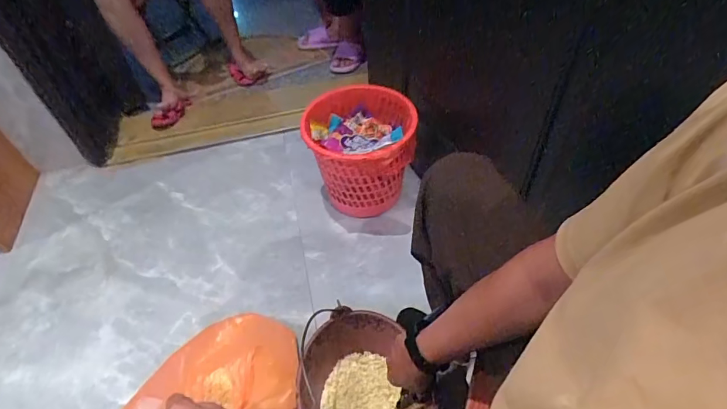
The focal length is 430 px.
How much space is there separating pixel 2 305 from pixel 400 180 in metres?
1.038

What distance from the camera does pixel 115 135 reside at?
4.660 ft

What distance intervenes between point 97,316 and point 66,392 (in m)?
0.171

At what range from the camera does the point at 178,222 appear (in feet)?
3.919

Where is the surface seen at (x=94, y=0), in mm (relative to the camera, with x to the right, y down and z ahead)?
(-871, -661, 1374)

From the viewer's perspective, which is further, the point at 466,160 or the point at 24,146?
the point at 24,146

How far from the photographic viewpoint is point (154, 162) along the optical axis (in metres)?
1.405

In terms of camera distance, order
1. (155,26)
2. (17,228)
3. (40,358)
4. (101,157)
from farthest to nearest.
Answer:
(155,26)
(101,157)
(17,228)
(40,358)

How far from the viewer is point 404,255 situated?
1.067 m

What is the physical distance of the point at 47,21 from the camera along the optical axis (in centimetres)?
119.4

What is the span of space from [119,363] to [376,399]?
0.577 m

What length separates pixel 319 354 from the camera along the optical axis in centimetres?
77.3

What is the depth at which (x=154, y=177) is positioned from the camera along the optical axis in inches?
53.16

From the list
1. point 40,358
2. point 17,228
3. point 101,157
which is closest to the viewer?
point 40,358

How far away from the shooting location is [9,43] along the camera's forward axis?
1.151 meters

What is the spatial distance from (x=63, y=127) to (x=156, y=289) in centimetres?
68.9

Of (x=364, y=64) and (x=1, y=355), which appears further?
(x=364, y=64)

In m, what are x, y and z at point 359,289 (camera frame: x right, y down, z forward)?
(-0.009, 0.204, 1.023)

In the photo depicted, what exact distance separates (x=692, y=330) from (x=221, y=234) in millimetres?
1074

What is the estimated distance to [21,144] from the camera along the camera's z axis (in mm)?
1334

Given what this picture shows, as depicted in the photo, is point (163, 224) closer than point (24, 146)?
Yes

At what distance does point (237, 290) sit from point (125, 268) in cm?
31.6

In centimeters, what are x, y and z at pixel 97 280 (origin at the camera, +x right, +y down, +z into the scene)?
(-67.7, 19.4, 107.9)
